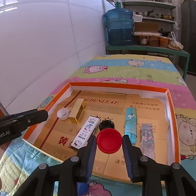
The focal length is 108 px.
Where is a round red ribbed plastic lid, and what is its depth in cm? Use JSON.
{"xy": [109, 140], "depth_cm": 12.4}
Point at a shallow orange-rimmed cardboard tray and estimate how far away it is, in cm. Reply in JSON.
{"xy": [172, 110], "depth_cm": 19.7}
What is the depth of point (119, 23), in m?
0.746
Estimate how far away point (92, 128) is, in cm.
20.6
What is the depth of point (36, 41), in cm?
24.7
